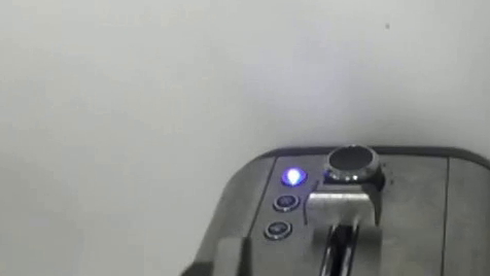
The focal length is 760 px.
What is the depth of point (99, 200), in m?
0.443
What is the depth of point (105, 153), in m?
0.423
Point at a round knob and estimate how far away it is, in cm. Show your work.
Pixel: (354, 160)
Endpoints: (325, 164), (379, 164)
Size in the image = 379 - 325 = 54 px
Real size ≈ 2.4 cm
Depth = focal length * real size / size in the image = 760 * 2.4 / 54 = 33.8 cm
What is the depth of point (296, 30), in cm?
35.6
